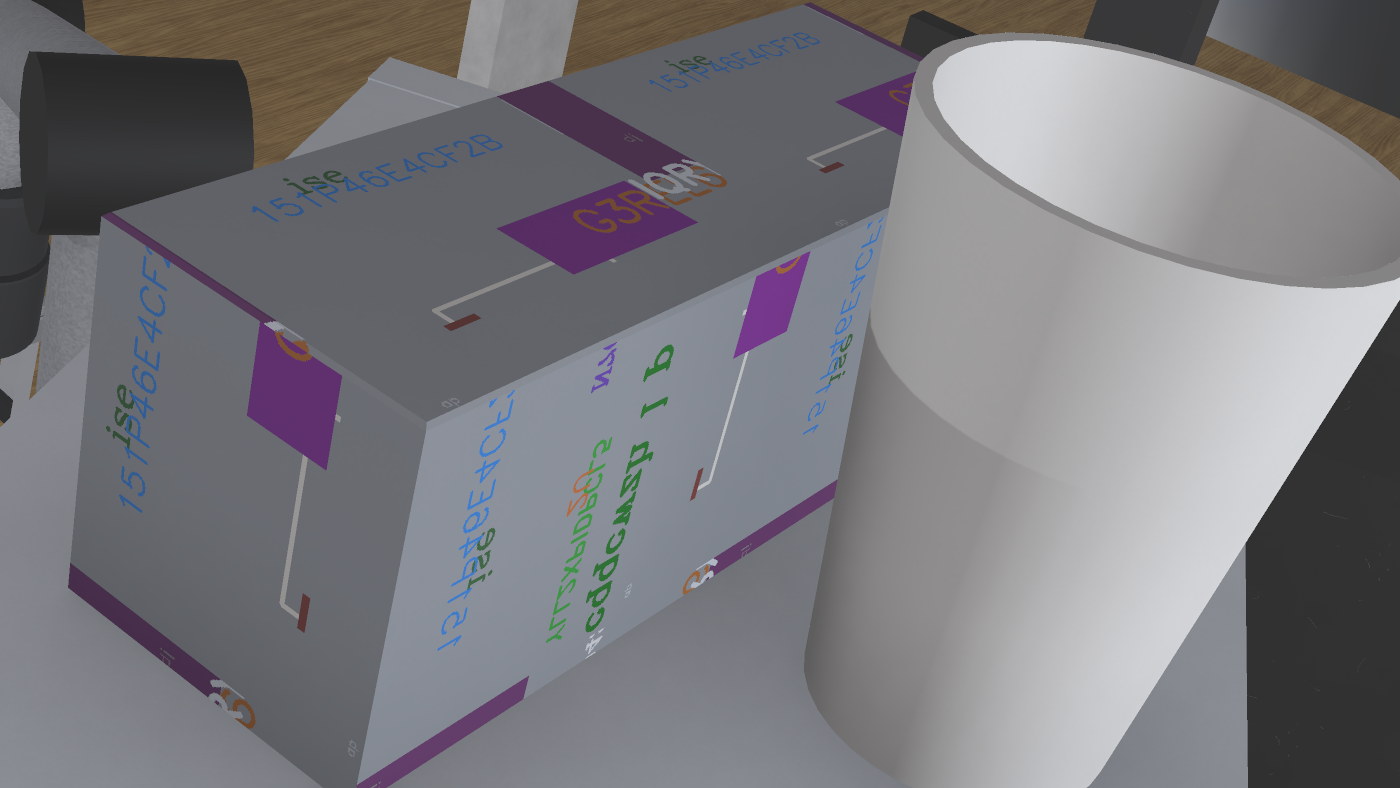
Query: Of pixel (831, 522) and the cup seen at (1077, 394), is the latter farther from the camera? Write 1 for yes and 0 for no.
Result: 0
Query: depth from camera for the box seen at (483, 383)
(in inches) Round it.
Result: 11
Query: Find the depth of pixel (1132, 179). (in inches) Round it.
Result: 14
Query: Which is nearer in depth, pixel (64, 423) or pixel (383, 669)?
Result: pixel (383, 669)
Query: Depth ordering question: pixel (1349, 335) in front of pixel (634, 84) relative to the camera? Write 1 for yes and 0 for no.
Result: 1
